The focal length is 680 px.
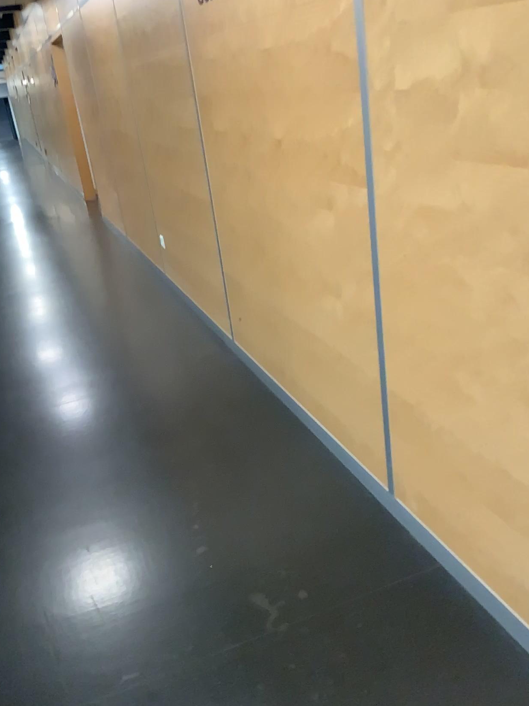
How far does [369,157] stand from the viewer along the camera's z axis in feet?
5.98

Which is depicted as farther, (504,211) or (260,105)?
(260,105)

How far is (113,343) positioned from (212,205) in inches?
45.1

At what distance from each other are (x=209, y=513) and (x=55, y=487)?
2.21 ft

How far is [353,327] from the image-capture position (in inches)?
86.6

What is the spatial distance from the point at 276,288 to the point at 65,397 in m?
1.32

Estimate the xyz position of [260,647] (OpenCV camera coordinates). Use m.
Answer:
(-0.01, 0.77, 1.82)

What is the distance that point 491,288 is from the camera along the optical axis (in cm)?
147

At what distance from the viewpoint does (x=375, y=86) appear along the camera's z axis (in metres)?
1.70

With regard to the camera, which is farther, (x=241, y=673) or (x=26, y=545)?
(x=26, y=545)

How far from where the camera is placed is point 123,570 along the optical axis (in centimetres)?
216

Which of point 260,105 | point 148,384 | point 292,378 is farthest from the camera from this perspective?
point 148,384

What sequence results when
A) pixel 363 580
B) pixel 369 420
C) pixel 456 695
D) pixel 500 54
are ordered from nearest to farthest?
pixel 500 54 < pixel 456 695 < pixel 363 580 < pixel 369 420

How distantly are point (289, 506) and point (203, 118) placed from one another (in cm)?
184

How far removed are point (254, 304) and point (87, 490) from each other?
1.10 m

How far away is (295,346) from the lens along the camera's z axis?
9.03 feet

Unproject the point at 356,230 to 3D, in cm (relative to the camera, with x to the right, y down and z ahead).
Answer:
(27, -36, 200)

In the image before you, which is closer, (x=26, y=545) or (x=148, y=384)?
(x=26, y=545)

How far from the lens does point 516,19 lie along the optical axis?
3.94 ft

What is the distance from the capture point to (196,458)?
2.74 m

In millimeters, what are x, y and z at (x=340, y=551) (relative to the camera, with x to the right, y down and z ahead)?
(235, 611, 2125)

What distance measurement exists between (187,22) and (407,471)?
2203mm

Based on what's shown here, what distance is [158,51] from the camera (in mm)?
3611
